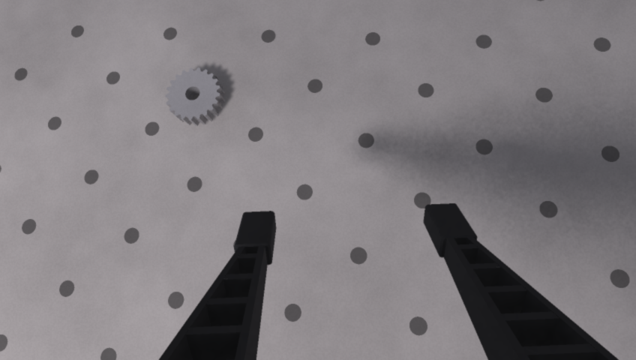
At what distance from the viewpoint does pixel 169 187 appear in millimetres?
181

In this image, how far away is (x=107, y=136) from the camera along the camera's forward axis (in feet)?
0.624

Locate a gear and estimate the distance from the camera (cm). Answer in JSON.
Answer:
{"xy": [191, 88], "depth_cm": 18.5}

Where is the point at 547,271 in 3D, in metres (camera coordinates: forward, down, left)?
(0.157, 0.037, -0.094)

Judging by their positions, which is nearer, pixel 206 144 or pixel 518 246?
pixel 518 246

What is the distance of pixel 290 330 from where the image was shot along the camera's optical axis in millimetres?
162

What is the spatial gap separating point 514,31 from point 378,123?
0.079 meters

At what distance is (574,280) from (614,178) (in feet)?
0.156

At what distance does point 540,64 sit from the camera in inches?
6.98

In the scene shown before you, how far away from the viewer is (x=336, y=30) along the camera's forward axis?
0.627 ft

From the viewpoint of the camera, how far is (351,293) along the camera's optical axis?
163 millimetres

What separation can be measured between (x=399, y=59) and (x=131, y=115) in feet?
0.443

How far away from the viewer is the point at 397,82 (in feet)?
0.596

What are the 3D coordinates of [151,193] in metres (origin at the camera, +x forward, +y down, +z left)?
(0.181, 0.006, 0.079)

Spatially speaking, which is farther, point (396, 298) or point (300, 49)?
point (300, 49)

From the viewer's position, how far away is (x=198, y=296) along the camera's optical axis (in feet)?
0.553

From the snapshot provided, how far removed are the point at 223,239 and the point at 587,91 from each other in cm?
17.7
